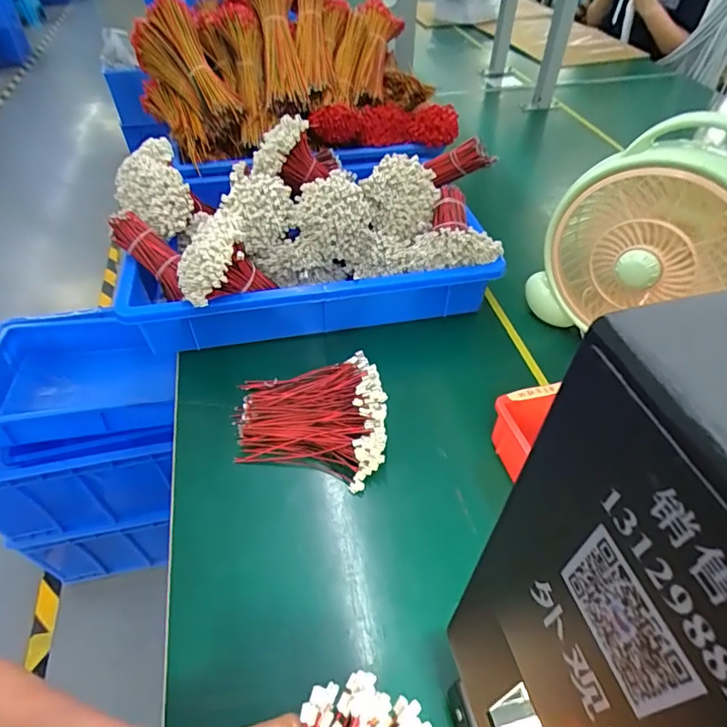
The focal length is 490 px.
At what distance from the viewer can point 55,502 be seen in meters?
0.899

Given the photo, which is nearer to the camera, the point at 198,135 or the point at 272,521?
the point at 272,521

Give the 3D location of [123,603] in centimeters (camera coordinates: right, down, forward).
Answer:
(-53.1, 53.1, 107.6)

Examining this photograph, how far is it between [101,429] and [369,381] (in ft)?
1.893

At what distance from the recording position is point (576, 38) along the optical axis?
1.417 m

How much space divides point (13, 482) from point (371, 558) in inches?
27.88

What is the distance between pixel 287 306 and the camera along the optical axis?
53.5cm

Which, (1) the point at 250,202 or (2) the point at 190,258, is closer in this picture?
(2) the point at 190,258

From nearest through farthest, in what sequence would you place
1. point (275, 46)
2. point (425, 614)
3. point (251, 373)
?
point (425, 614) < point (251, 373) < point (275, 46)

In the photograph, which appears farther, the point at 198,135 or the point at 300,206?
the point at 198,135

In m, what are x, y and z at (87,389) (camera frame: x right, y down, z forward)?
(-0.490, 0.046, 0.864)

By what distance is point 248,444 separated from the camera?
1.556 ft

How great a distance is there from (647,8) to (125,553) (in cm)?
210.5

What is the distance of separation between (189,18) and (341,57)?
0.261 m

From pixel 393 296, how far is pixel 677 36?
1.682 m

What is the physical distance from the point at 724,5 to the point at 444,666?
175.4cm

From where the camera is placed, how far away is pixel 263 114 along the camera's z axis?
707mm

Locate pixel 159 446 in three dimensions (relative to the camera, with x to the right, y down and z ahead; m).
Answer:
(-0.339, 0.138, 0.807)

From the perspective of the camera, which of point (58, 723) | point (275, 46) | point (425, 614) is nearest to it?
point (58, 723)

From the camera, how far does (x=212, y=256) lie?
18.28 inches

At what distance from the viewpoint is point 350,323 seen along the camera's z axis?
598mm

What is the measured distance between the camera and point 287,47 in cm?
78.9

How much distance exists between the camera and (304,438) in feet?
1.542
